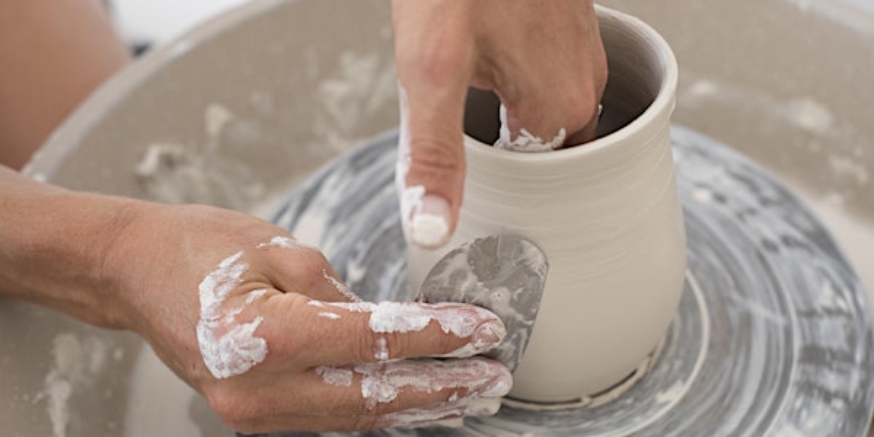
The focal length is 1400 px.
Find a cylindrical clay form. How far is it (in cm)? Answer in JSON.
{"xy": [587, 222], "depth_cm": 55.6}
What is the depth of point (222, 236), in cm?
59.8
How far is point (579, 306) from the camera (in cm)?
57.6
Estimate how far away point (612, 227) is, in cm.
56.1
